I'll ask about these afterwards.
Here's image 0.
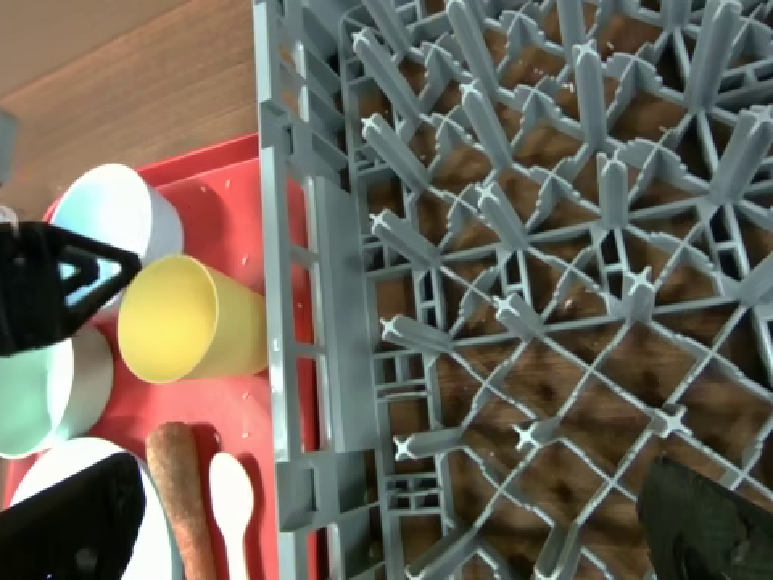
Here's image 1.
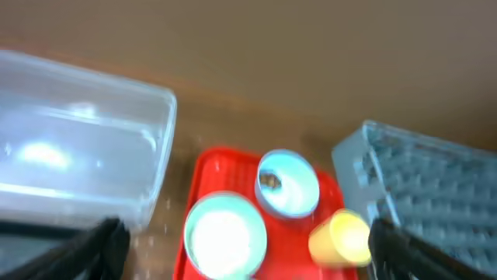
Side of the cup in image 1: right.
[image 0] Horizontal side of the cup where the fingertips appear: right
